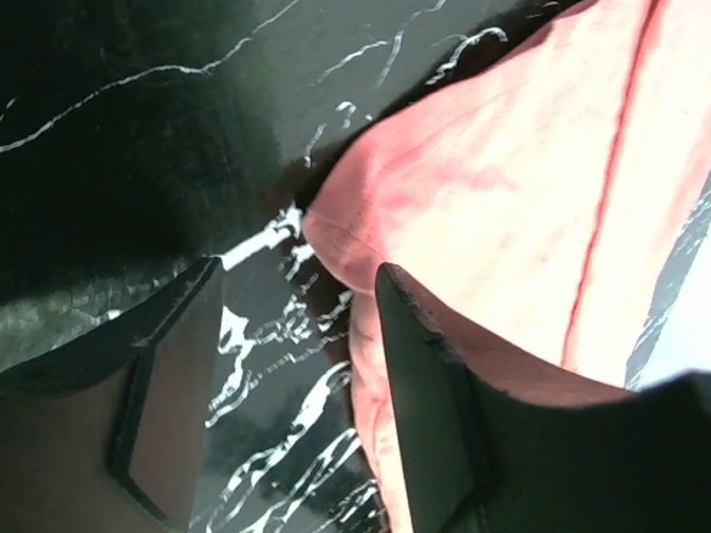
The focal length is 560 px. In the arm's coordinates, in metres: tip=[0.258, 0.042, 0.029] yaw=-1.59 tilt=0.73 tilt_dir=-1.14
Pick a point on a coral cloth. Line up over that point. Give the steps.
Coral cloth: pixel (532, 190)
Where the gripper would land: (252, 235)
Offset right in the picture ≈ 0.151 m
Offset up in the picture ≈ -0.039 m (as if seen from straight overhead; perspective puts the point's pixel above the landing spot)
Picture right, in the arm's axes = (cos(yaw), sin(yaw)) = (cos(-1.59), sin(-1.59)) = (-0.019, -1.000)
Picture up, in the arm's axes = (-sin(yaw), cos(yaw)) = (1.000, -0.019)
Move = offset right × picture right + offset up × picture up = 0.151 × (-0.019, -1.000) + (-0.039) × (1.000, -0.019) = (-0.042, -0.150) m
Goal = tip + move = (0.258, 0.042) + (-0.042, -0.150) = (0.216, -0.108) m
Length of the move = √((-0.042)² + (-0.150)²) = 0.156 m
Lined up before moving (within 0.02 m)? 0.156 ≥ 0.02, so no
